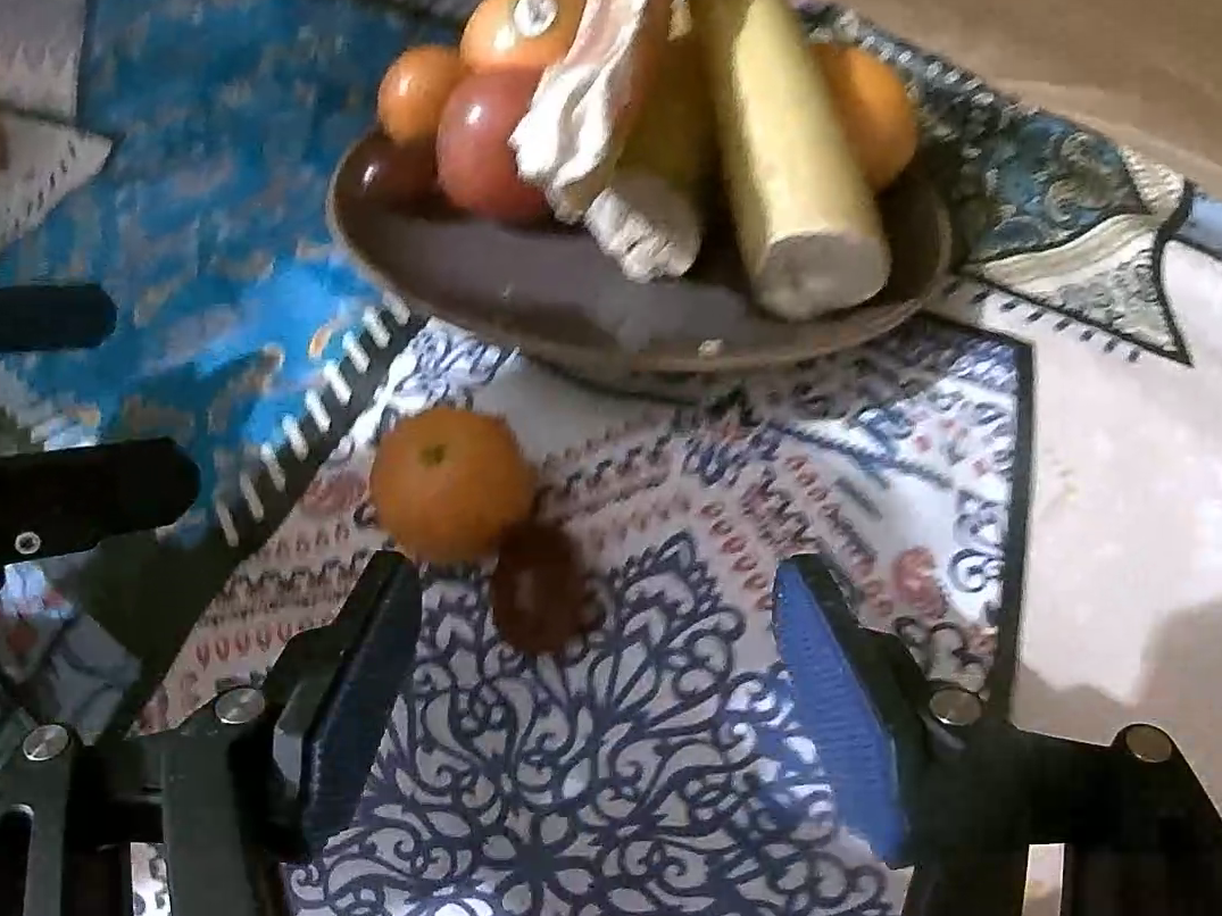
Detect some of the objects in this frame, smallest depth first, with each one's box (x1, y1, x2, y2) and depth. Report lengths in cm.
- orange fruit: [369, 406, 537, 564], 13.3 cm
- dark red grape: [490, 522, 588, 655], 13.5 cm
- yellow cylindrical fruit: [621, 31, 718, 207], 17.7 cm
- brown plate: [329, 136, 951, 381], 18.6 cm
- orange fruit: [812, 43, 918, 193], 19.0 cm
- dark red grape: [359, 136, 439, 210], 19.8 cm
- orange fruit: [377, 45, 467, 142], 20.9 cm

